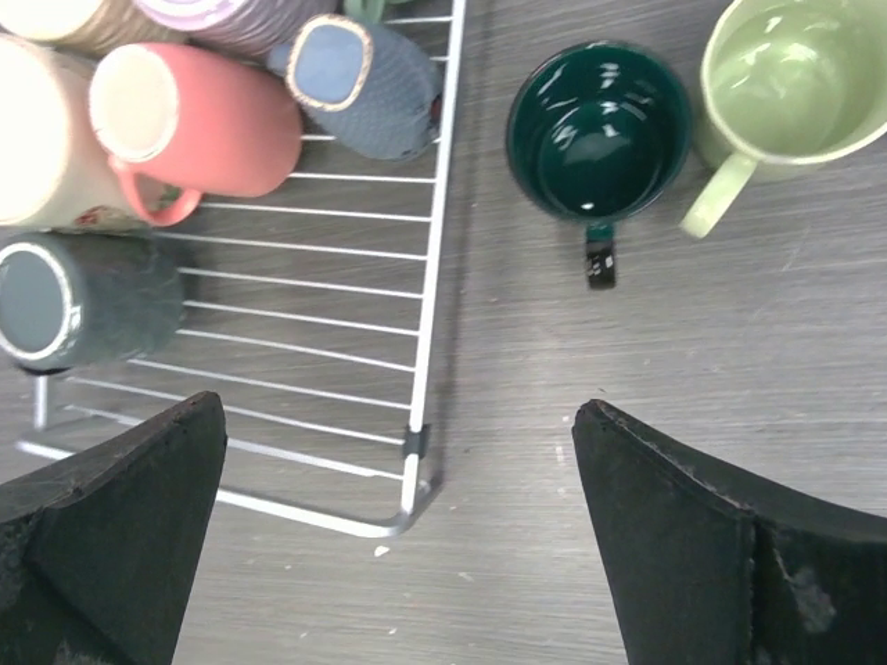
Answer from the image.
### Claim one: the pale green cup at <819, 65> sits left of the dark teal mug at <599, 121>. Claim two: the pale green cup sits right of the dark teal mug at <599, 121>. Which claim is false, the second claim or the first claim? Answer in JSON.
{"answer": "the first claim"}

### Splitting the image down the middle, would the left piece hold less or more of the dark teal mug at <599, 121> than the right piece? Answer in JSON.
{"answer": "less"}

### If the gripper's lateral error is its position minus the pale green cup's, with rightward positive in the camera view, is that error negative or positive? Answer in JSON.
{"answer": "negative"}

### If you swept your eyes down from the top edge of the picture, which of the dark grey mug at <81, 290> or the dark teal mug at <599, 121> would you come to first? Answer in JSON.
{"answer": "the dark teal mug"}

